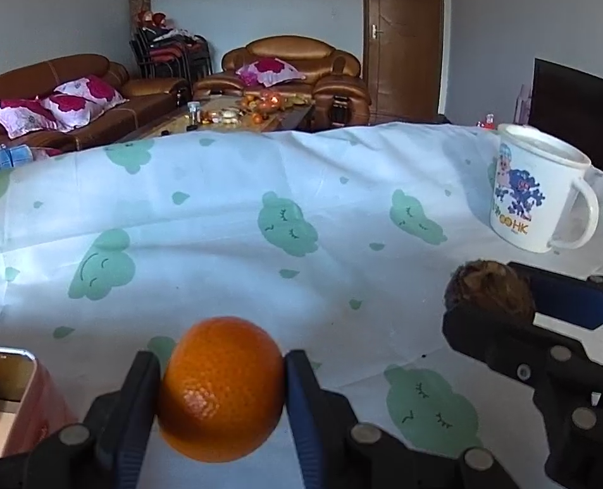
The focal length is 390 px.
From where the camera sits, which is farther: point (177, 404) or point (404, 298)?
point (404, 298)

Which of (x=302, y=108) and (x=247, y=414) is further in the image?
(x=302, y=108)

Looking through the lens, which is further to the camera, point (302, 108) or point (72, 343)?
point (302, 108)

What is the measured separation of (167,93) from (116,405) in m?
3.33

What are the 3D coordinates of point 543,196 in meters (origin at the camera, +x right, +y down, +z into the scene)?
(0.214, -0.043, 0.289)

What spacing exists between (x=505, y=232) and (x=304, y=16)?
4.06 metres

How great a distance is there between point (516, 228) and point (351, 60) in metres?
3.60

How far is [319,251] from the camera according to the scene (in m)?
0.29

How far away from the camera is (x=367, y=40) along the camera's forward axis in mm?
3720

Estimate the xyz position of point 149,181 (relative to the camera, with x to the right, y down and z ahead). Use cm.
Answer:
(-12.2, -5.2, 29.3)

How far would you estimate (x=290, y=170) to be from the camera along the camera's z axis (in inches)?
13.06

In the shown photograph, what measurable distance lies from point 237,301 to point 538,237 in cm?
27.5

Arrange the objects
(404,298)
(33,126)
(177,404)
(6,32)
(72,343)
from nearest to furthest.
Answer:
1. (177,404)
2. (72,343)
3. (404,298)
4. (33,126)
5. (6,32)

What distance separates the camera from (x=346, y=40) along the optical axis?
12.169ft

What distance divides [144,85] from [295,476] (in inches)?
137.98

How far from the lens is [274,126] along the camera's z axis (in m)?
1.82

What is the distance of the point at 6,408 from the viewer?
139mm

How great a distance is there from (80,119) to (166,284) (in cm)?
242.0

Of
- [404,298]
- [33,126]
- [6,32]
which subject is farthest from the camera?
[6,32]

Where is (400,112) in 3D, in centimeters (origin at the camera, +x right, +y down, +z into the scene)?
(115.9, -146.0, 408.2)

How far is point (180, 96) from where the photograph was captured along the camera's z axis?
3.15m

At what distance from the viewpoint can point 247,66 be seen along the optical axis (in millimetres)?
3244

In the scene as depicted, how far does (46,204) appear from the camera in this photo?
258 mm
